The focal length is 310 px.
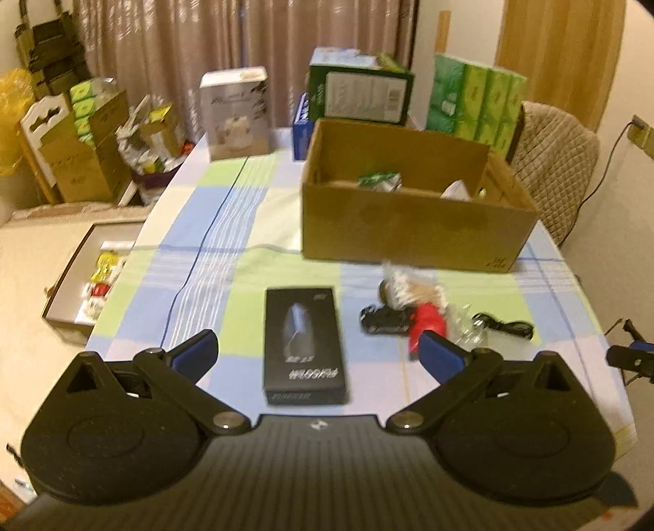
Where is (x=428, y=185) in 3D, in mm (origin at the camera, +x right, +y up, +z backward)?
(217, 146, -565)

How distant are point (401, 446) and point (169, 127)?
1.241 metres

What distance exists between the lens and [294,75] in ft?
4.440

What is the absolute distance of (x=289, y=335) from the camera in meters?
0.302

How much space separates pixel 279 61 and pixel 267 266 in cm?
135.0

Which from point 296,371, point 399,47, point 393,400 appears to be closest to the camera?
point 296,371

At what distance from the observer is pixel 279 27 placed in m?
1.169

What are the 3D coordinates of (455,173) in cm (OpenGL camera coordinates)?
(26.4, 16.7, -53.6)

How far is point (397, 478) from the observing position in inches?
1.68

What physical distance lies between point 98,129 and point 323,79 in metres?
0.911

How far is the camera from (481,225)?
0.366m

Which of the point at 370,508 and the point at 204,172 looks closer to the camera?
the point at 370,508

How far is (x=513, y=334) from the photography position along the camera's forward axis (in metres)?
0.343

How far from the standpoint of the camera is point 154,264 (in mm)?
419

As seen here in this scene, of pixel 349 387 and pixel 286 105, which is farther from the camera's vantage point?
pixel 286 105

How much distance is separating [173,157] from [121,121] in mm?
341

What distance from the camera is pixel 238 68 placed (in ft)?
4.226
